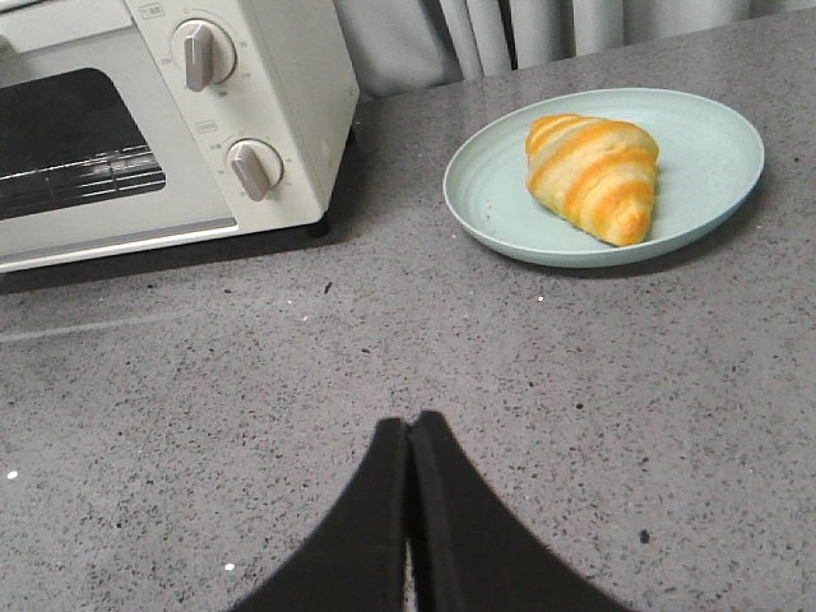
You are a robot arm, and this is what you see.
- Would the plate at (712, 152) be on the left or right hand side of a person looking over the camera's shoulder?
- Right
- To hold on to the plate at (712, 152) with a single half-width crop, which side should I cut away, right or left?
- Left
